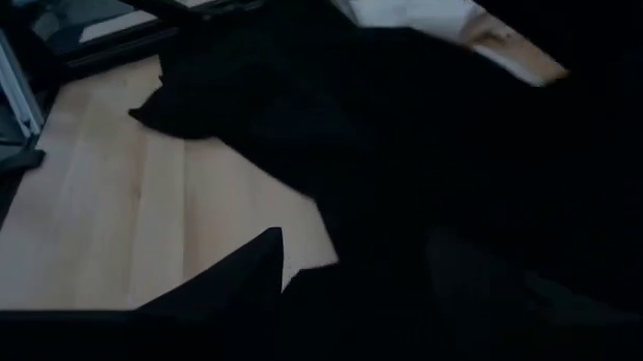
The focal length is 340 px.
In the depth comparison of the spot at pixel (26, 214) and the spot at pixel (281, 192), the closer one is the spot at pixel (281, 192).
Of the spot at pixel (451, 283) and the spot at pixel (28, 120), the one in front from the camera's view is the spot at pixel (451, 283).
Measured in 3D, the distance from the spot at pixel (263, 43) to the spot at pixel (26, 214) is 336 millimeters.
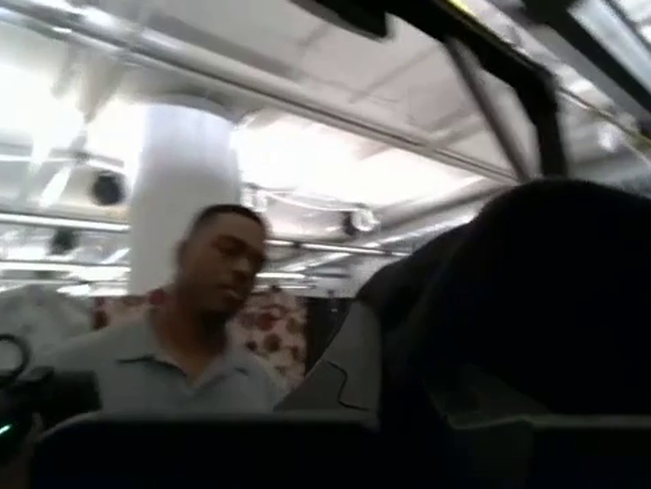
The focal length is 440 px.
In the depth comparison of the spot at pixel (389, 82) and the spot at pixel (68, 49), the closer one is the spot at pixel (68, 49).
Of the spot at pixel (461, 121) and the spot at pixel (164, 251), the one in front from the camera's view is the spot at pixel (164, 251).
Measured in 3D, the distance from the spot at pixel (389, 82) to the spot at pixel (68, 49) is 1851 millimeters.
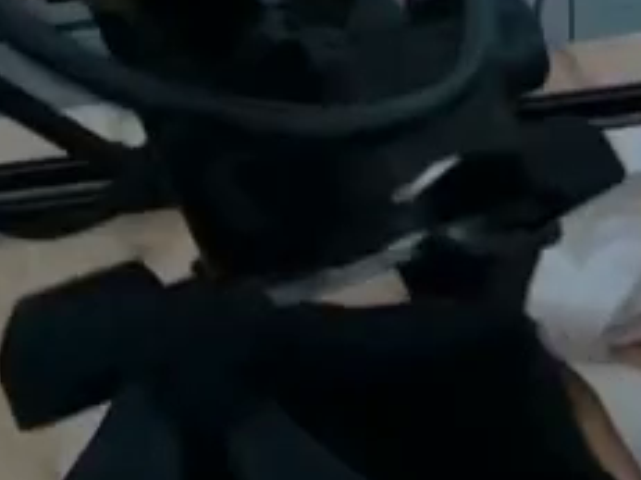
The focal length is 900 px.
In the depth comparison of the spot at pixel (506, 264) and the spot at pixel (134, 475), the closer one is the spot at pixel (134, 475).
Of the spot at pixel (120, 442) and the spot at pixel (595, 253), the one in front from the camera's view is the spot at pixel (120, 442).
Measured in 3D, the distance from the spot at pixel (120, 442) to the spot at pixel (595, 253) is 608 millimeters.
